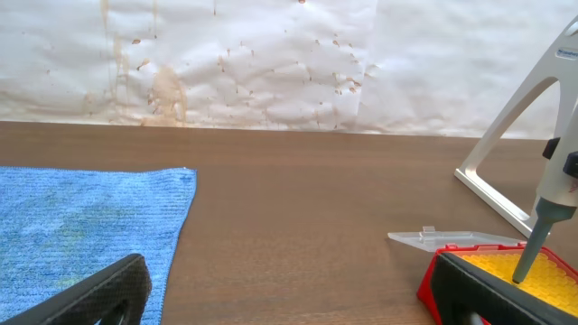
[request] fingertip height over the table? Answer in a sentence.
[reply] The tips are 17.4 cm up.
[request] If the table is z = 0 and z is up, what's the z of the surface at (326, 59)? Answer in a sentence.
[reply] Its height is 14.9 cm.
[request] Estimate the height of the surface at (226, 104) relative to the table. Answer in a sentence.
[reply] Its height is 4.9 cm.
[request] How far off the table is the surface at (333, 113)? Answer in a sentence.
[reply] Its height is 4.1 cm.
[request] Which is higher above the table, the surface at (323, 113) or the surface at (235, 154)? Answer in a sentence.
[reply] It's the surface at (323, 113).
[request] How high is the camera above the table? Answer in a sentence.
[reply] The camera is at 25.3 cm.
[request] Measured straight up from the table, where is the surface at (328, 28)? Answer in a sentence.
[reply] Its height is 20.6 cm.
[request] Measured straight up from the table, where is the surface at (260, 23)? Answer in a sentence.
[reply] It's 20.3 cm up.
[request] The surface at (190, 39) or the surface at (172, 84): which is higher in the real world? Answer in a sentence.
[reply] It's the surface at (190, 39).
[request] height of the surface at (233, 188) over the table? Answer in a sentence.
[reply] Its height is 0.0 cm.
